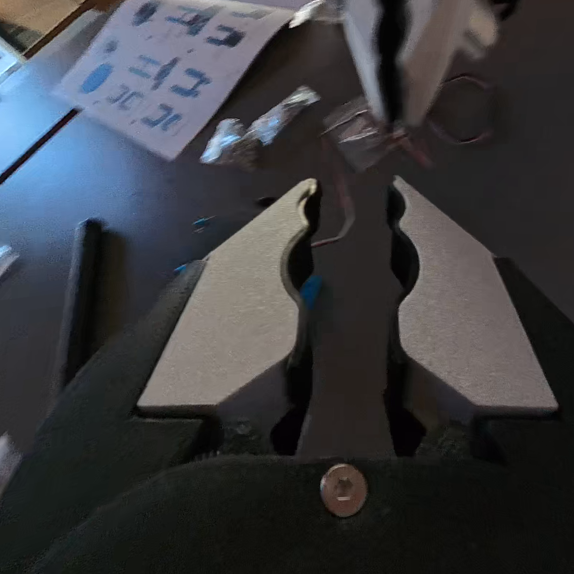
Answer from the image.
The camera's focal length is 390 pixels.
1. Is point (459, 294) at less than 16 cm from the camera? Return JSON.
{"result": true}
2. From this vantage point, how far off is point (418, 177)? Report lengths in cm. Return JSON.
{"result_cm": 24.0}
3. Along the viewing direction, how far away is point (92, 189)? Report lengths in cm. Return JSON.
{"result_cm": 39.0}
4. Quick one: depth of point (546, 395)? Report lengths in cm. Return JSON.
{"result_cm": 6.3}
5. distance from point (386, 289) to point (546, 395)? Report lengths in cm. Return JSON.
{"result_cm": 16.5}
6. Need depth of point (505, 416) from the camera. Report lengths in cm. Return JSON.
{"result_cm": 6.2}
